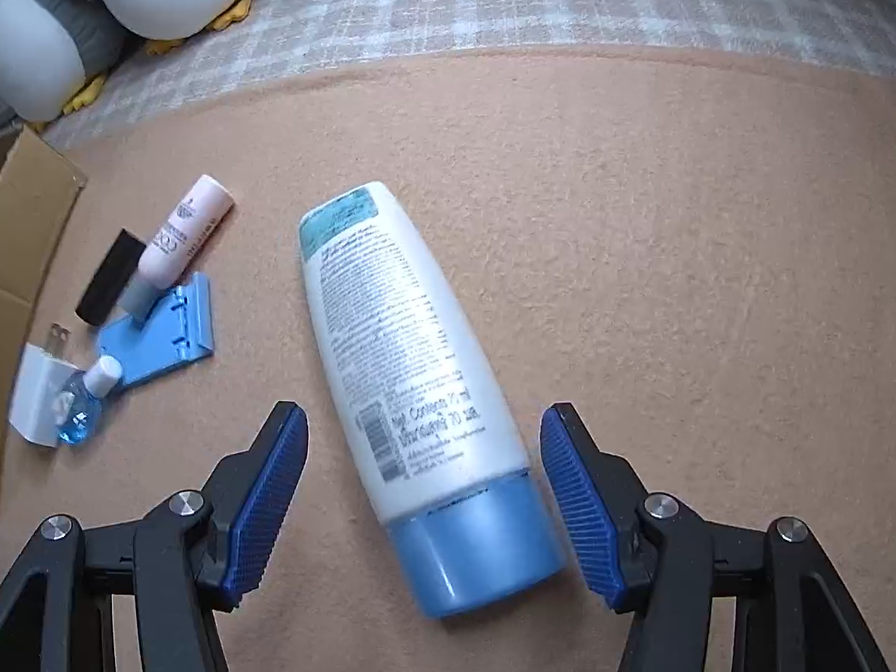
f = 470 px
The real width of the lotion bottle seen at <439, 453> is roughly 45 mm.
